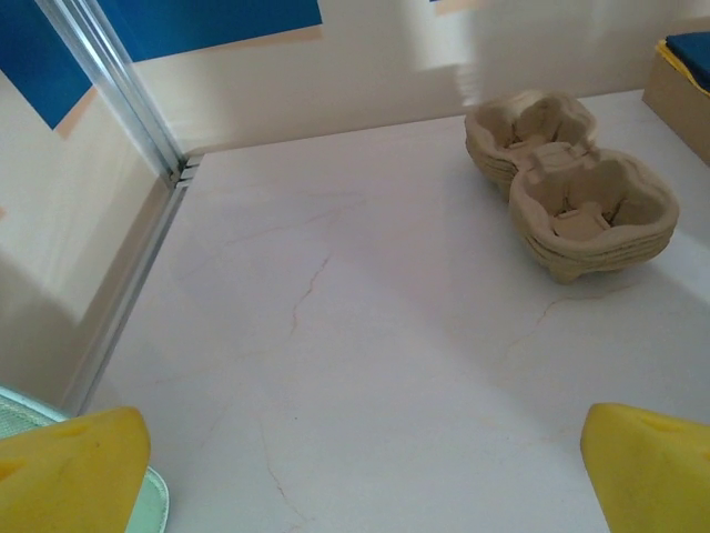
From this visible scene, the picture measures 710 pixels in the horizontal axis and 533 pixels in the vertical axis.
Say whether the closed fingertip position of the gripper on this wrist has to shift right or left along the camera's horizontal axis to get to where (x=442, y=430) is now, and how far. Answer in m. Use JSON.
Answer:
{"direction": "right", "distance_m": 0.060}

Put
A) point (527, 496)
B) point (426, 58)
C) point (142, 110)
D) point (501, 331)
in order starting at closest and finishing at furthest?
point (527, 496) → point (501, 331) → point (426, 58) → point (142, 110)

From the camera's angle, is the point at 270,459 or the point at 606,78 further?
the point at 606,78

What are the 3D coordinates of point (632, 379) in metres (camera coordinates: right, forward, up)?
(0.194, 0.302, -0.079)

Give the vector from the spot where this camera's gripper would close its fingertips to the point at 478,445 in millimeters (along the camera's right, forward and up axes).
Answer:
(82, 202, -88)

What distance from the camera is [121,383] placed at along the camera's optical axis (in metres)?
0.39

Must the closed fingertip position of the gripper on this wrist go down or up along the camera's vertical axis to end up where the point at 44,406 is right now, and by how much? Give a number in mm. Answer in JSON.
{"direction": "down", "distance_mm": 35}

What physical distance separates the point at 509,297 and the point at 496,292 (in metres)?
0.01

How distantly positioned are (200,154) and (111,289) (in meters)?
0.24

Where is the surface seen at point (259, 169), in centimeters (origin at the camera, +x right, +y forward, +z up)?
(-12.6, 57.0, 12.6)

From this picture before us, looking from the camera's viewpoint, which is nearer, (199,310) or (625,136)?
(199,310)

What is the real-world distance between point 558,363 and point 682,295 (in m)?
0.12

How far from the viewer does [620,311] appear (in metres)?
0.34

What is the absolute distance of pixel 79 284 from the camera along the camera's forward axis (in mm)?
484

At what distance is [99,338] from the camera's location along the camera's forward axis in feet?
1.50

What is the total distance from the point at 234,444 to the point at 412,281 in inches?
7.88

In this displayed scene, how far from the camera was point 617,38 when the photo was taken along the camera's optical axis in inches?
19.72

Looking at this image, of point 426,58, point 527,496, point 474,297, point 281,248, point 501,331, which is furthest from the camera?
point 426,58

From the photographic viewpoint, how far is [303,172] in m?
0.54

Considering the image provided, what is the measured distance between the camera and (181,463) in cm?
33.1

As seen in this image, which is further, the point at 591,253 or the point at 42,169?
the point at 42,169

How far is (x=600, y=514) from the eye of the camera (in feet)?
0.84

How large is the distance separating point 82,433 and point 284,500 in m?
0.26

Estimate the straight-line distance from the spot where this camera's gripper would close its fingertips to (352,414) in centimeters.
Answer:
24.7

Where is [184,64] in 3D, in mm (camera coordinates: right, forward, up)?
(-218, 551, 256)

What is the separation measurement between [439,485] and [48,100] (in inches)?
20.83

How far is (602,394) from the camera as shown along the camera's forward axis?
30.0 cm
